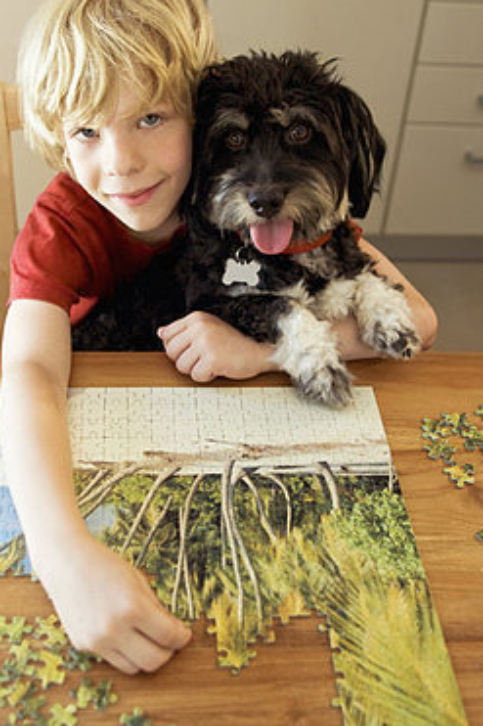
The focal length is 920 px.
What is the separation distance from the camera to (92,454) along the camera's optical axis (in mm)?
1085

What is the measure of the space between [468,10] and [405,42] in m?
0.19

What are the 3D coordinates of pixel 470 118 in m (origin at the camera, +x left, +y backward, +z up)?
(-0.71, -2.83, 0.76)

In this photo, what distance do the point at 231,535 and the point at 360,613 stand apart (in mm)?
156

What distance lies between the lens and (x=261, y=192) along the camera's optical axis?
116cm

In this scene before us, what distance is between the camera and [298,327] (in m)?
1.25

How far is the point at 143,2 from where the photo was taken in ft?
3.80

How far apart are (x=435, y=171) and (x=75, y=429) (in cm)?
211

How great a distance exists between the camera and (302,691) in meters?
0.89

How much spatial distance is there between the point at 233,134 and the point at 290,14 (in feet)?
5.12

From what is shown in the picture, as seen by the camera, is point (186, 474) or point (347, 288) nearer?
point (186, 474)

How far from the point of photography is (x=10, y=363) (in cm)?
115

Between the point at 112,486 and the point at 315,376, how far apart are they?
0.30 m

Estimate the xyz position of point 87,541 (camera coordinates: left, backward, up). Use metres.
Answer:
(0.16, -0.96, -0.18)

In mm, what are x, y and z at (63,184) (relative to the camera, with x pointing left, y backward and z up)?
(268, -1357, 268)

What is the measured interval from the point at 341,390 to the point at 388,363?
127 millimetres

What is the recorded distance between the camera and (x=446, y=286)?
10.4 ft

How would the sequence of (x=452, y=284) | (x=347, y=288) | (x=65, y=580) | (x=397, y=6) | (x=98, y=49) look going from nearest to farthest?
(x=65, y=580) < (x=98, y=49) < (x=347, y=288) < (x=397, y=6) < (x=452, y=284)

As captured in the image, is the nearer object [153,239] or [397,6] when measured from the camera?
[153,239]

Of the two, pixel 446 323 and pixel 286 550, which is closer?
pixel 286 550

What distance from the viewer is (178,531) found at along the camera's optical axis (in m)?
1.01

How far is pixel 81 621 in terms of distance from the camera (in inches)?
35.6

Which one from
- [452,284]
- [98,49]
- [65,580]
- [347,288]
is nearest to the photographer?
[65,580]
